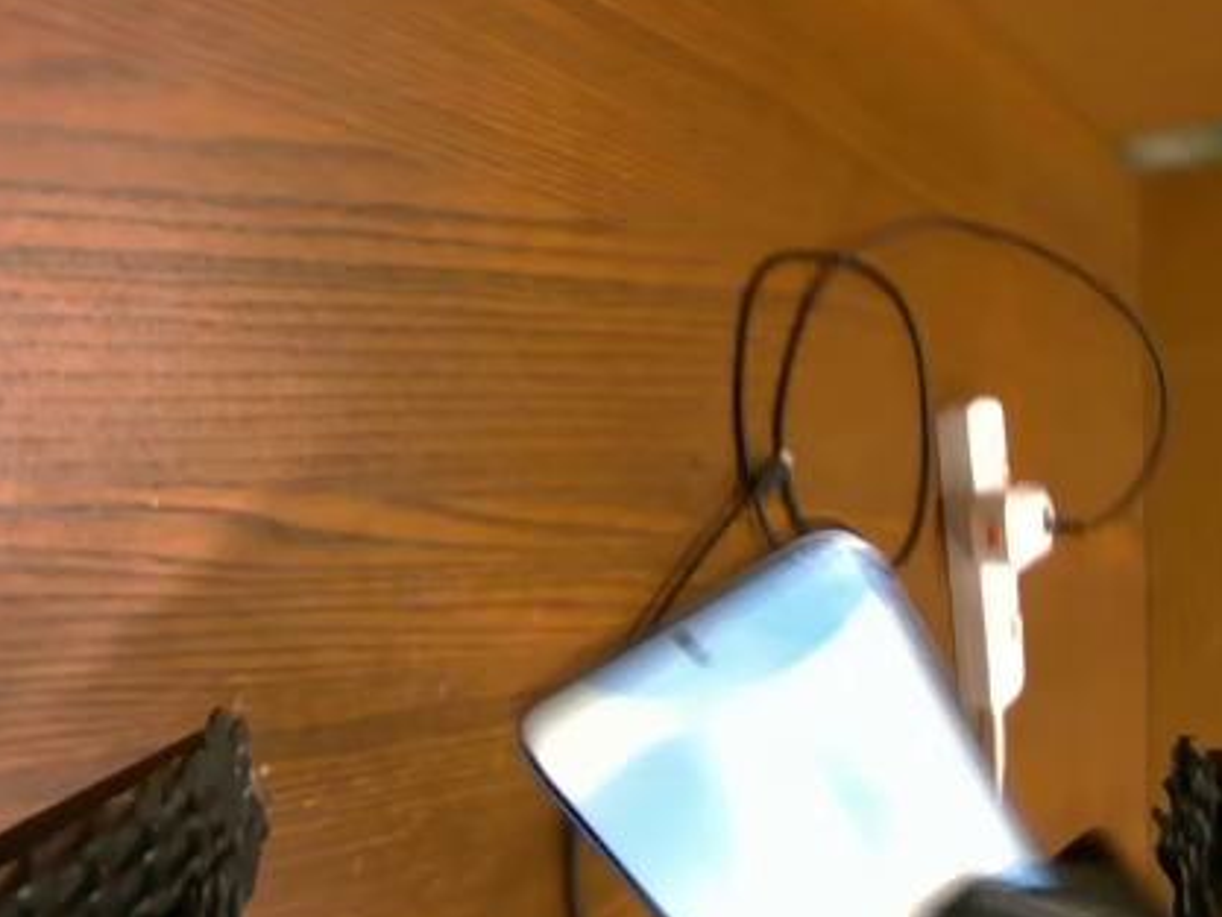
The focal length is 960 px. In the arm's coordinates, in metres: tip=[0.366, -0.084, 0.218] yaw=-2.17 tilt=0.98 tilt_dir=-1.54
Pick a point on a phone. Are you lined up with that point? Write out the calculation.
Phone: at (757, 757)
Spot straight below the gripper: (22, 606)
Error right in the picture: about 0.084 m
Error up in the picture: about -0.024 m
Picture right, in the arm's axes = (cos(yaw), sin(yaw)) = (cos(-2.17), sin(-2.17)) = (-0.564, -0.826)
Picture up, in the arm's axes = (-sin(yaw), cos(yaw)) = (0.826, -0.564)
Move = error right * picture right + error up * picture up = 0.084 * (-0.564, -0.826) + (-0.024) * (0.826, -0.564) = (-0.067, -0.056) m
New position = tip + move = (0.366, -0.084) + (-0.067, -0.056) = (0.299, -0.140) m
Length of the move = sqrt((-0.067)^2 + (-0.056)^2) = 0.087 m
Lined up (within 0.02 m)? 0.087 >= 0.02, so no
